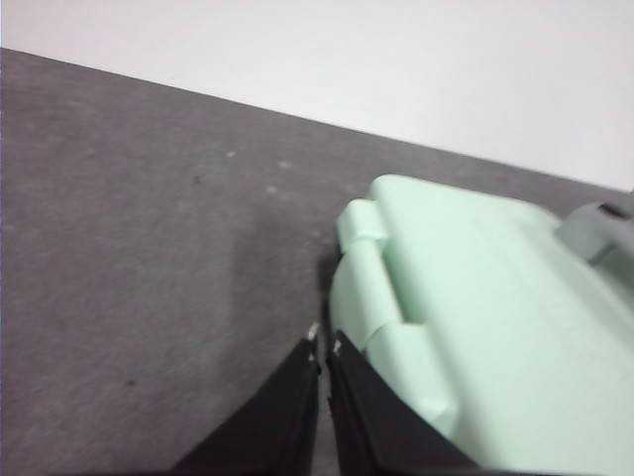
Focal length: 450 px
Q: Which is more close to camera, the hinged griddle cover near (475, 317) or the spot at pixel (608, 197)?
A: The hinged griddle cover near (475, 317).
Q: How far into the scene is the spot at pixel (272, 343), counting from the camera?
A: 29.5 cm.
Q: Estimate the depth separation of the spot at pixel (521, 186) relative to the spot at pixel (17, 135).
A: 29.4 cm.
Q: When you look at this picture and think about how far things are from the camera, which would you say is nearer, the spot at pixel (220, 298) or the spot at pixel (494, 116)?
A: The spot at pixel (220, 298).
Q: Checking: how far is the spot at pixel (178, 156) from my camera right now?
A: 47.9 cm.
